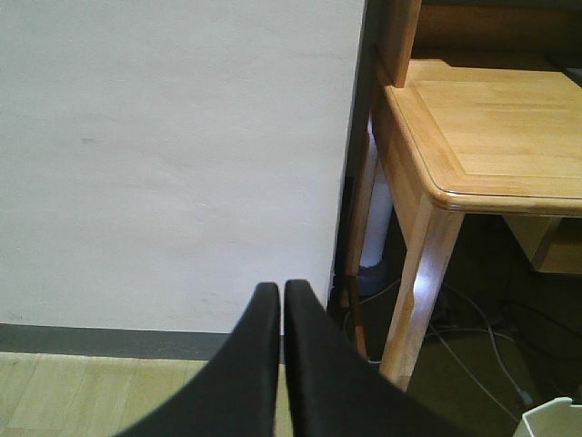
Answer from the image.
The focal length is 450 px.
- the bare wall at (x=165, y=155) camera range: 32 in
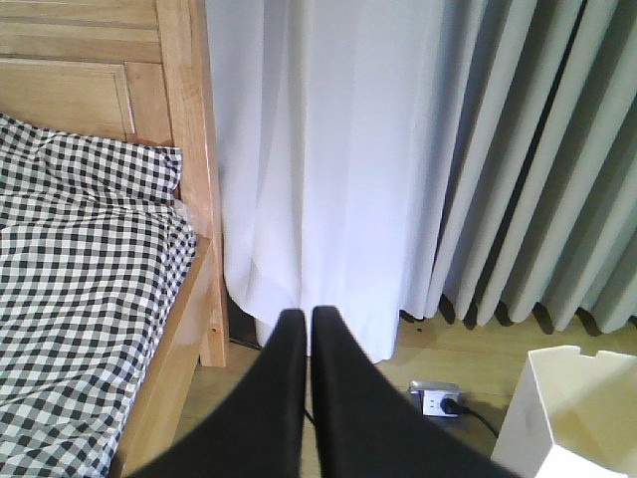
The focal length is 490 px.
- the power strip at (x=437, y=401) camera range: 45 in
